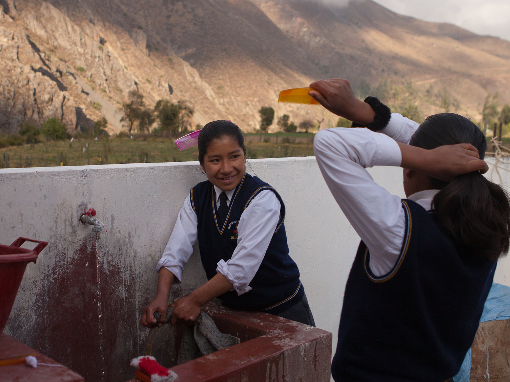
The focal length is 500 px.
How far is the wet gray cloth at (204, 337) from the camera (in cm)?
190.5
